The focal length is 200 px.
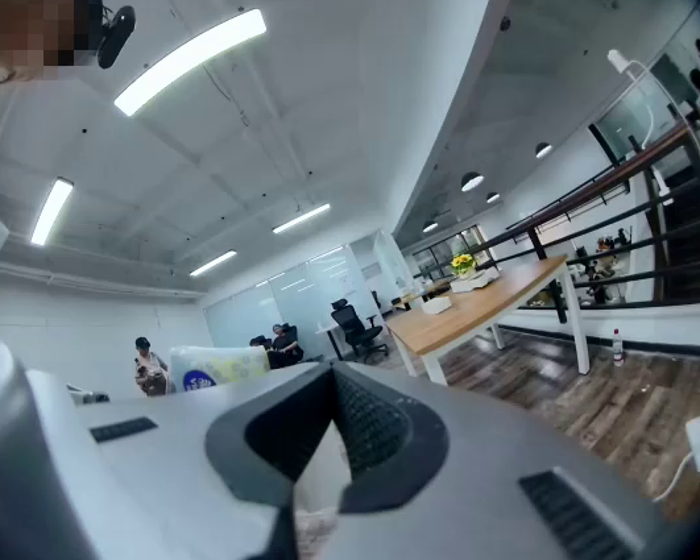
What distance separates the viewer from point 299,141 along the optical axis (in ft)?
9.517

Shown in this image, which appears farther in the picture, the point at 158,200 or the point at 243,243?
the point at 243,243

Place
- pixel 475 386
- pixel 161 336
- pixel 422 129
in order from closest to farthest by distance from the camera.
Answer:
pixel 475 386 → pixel 422 129 → pixel 161 336

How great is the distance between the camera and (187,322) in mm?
4281

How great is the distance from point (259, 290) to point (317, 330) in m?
1.813

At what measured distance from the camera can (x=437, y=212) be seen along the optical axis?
20.398ft

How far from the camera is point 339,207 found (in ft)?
15.932

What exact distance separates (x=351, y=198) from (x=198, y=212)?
3.588m

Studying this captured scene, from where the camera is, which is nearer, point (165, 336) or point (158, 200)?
point (158, 200)

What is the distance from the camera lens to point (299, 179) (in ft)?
12.516

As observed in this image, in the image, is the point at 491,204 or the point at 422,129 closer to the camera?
the point at 422,129

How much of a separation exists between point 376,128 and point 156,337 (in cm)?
617.7

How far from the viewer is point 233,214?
3.871m

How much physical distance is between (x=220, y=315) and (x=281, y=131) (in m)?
4.758

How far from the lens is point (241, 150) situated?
99.24 inches

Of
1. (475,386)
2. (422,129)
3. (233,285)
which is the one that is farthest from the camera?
(233,285)

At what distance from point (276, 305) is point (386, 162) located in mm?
4017

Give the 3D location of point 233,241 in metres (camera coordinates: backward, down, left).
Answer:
(-4.554, -0.967, 2.974)

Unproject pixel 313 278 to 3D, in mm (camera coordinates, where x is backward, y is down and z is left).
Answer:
(-4787, -27, 894)

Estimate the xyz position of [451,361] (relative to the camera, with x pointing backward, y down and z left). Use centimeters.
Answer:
(-205.1, 90.5, -112.7)

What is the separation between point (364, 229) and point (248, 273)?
322.6 centimetres

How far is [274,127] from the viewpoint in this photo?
2405 millimetres

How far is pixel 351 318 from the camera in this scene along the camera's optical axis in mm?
3672
